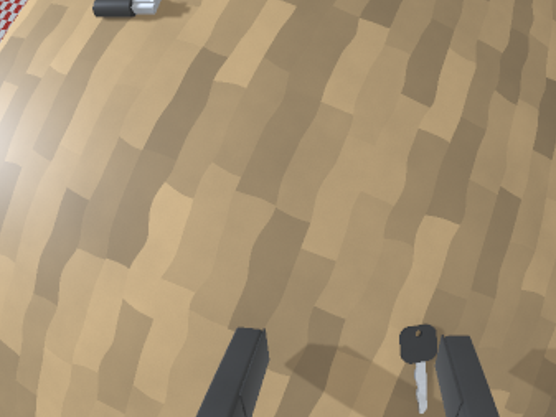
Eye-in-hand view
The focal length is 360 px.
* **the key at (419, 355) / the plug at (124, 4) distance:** 26.3 cm.
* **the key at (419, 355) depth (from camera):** 17.1 cm.
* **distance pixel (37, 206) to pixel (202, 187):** 10.5 cm.
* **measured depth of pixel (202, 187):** 18.5 cm.
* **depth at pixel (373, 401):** 17.1 cm.
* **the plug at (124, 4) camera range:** 18.5 cm.
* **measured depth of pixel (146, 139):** 18.9 cm.
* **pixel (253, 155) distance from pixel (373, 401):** 14.5 cm.
